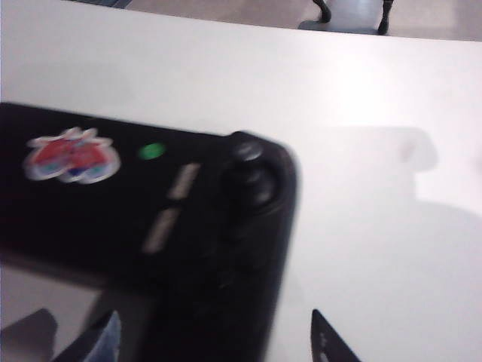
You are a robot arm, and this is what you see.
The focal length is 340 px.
Operator: Is the green light at <151, 151> less than 4.9 centimetres away from the gripper tips or not?
Robot: no
Operator: how far sideways is the reddish sticker from the tool tip
Reply in plain English.
Robot: The lateral move that lines the hand up with the reddish sticker is 7.8 centimetres to the left.
Operator: how far is the hand from the remote control at the finger tips
Reply in plain English.
Robot: Distance from the fingertips to the remote control: 5.7 centimetres.
Operator: Going 4 centimetres along the direction the fingers point: short of the reddish sticker still?
Robot: yes
